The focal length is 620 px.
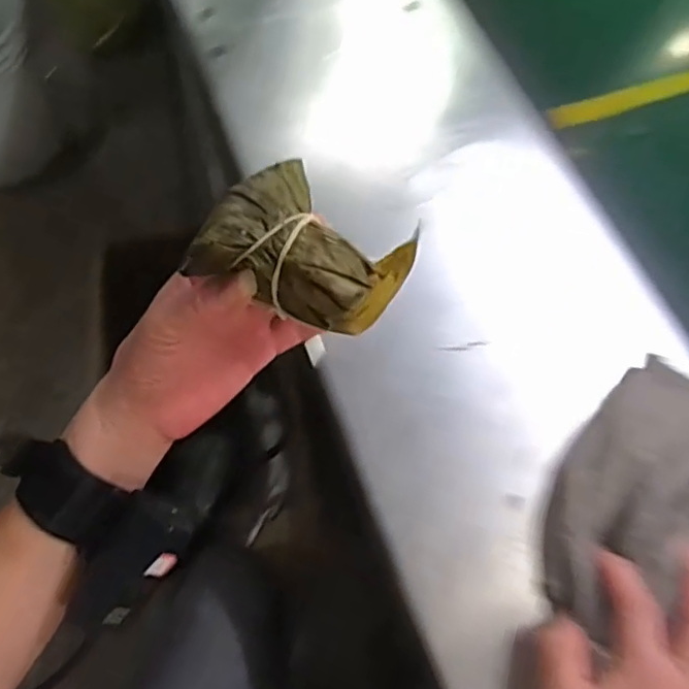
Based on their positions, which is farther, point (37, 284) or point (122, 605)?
point (37, 284)

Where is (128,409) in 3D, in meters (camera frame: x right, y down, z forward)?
(-0.115, 0.031, 0.319)

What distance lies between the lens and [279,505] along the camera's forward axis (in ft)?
3.531

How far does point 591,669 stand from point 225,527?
0.714m

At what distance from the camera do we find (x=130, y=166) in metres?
1.297

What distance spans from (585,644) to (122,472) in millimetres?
284

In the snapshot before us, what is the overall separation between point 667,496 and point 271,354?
26.9 centimetres

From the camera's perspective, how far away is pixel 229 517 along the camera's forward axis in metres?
1.039

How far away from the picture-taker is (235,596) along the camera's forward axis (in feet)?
1.913

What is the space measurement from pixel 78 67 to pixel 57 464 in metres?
1.362

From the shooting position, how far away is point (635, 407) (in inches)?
18.48

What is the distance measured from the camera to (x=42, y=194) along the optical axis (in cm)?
122.9

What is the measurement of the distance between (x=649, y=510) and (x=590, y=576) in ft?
0.184

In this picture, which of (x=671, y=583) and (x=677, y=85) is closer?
(x=671, y=583)

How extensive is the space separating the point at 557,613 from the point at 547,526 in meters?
0.049

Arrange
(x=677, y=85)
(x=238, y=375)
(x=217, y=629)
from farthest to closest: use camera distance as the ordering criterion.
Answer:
(x=677, y=85)
(x=217, y=629)
(x=238, y=375)

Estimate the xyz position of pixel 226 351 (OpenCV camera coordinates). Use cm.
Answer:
(-6.8, 0.0, 34.0)

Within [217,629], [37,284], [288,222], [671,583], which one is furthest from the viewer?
[37,284]

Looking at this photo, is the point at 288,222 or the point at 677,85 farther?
the point at 677,85

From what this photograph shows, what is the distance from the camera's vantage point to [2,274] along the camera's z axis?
1.211 meters

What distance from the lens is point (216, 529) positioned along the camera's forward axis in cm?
102.7

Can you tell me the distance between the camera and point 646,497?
1.468ft

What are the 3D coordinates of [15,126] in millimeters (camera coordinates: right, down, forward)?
(-668, -441, 1105)
